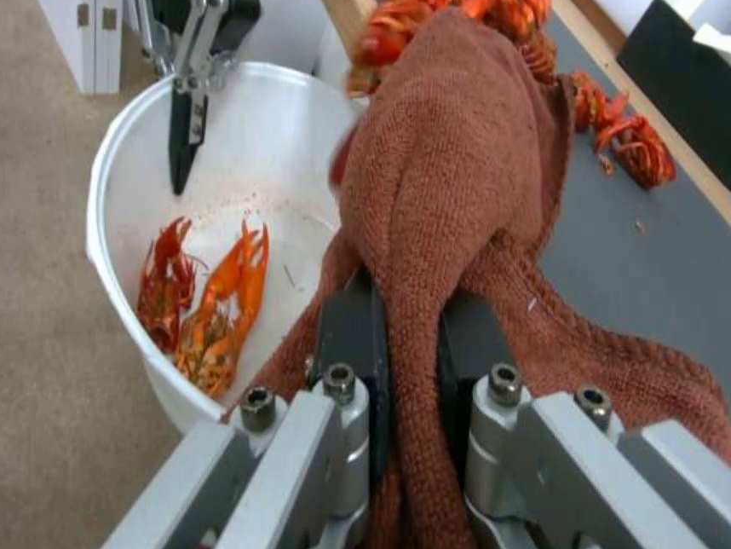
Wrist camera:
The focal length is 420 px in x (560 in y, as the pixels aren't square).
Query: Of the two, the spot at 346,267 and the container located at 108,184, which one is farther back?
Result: container located at 108,184
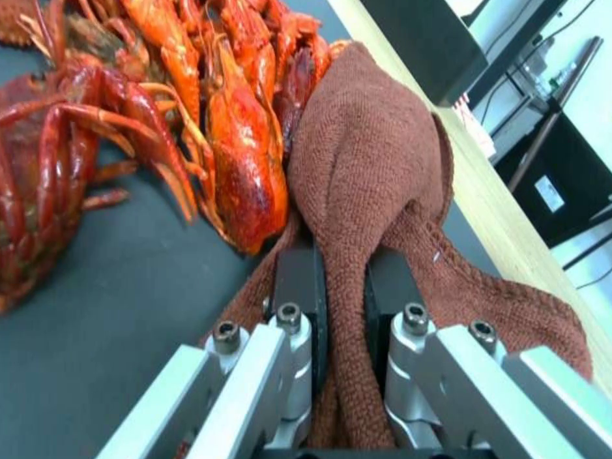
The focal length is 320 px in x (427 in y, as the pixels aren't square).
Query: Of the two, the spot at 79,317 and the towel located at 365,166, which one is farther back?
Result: towel located at 365,166
